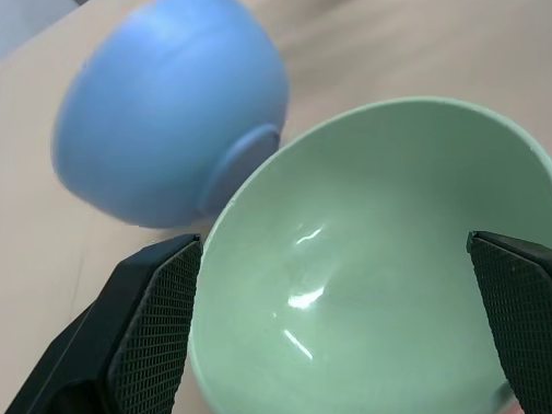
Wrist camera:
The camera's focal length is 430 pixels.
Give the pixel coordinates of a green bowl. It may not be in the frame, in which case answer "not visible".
column 384, row 285

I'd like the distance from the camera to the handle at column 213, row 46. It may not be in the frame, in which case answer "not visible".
not visible

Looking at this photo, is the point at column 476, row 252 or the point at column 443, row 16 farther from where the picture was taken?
the point at column 443, row 16

